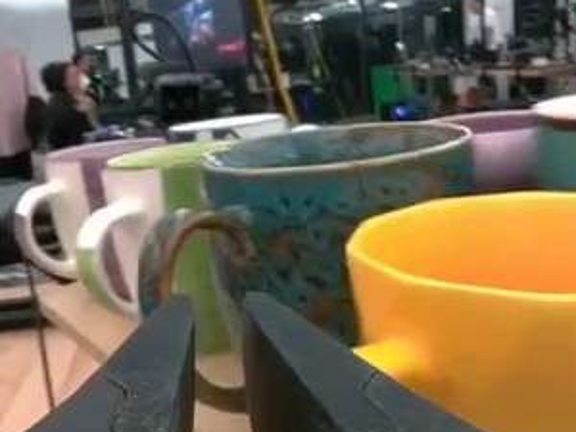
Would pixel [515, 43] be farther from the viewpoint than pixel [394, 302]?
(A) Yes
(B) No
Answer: A
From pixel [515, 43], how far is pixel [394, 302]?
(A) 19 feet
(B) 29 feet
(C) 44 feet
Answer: A
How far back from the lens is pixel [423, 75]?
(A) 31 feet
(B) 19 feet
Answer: B
